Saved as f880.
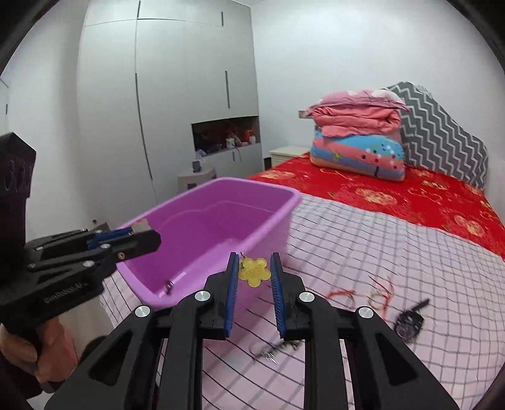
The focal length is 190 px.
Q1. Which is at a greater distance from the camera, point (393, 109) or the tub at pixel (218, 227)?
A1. point (393, 109)

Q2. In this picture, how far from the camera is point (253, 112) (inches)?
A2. ~88 inches

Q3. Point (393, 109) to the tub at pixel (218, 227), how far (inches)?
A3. ~47 inches

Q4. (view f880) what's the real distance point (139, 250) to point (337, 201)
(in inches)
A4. ~31 inches

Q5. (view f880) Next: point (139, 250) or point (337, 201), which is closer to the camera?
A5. point (139, 250)

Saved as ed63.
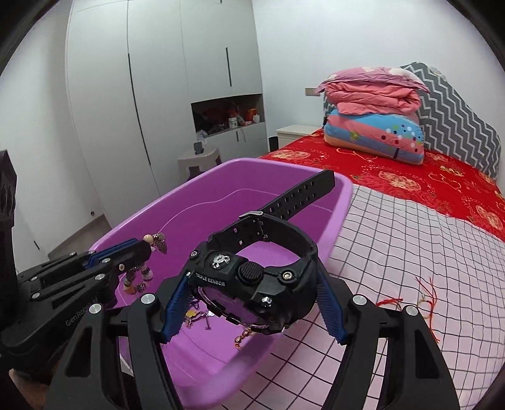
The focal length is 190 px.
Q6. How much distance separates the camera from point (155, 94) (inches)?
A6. ~47 inches

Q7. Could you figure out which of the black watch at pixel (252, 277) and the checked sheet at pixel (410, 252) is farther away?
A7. the checked sheet

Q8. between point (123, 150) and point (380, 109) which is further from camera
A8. point (123, 150)

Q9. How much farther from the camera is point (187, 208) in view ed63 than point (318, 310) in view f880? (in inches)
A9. 10 inches

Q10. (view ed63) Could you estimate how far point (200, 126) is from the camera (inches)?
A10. ~73 inches

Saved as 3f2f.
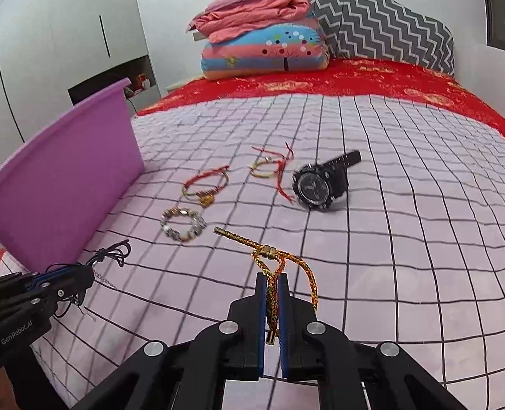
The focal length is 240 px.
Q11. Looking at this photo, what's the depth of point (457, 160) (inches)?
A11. ~12 inches

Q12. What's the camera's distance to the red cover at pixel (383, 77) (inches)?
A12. ~35 inches

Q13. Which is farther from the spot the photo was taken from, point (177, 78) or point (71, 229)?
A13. point (177, 78)

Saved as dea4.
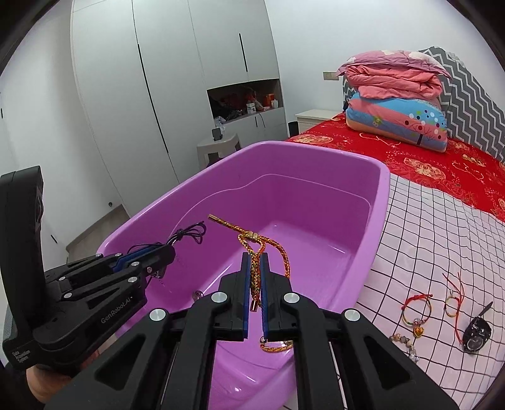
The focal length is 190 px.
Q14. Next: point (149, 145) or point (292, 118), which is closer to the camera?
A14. point (149, 145)

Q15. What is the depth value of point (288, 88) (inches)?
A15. ~76 inches

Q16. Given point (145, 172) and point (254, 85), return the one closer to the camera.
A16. point (145, 172)

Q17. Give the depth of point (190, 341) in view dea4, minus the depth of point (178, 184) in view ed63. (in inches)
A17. -65 inches

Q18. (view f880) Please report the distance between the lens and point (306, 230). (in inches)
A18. ~24 inches

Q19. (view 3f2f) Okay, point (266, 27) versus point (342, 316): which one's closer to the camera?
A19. point (342, 316)

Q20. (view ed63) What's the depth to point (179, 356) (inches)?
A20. ~9 inches

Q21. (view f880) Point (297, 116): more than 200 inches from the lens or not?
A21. no

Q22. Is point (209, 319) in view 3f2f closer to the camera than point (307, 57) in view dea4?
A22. yes

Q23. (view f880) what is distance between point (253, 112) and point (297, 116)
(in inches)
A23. ~23 inches

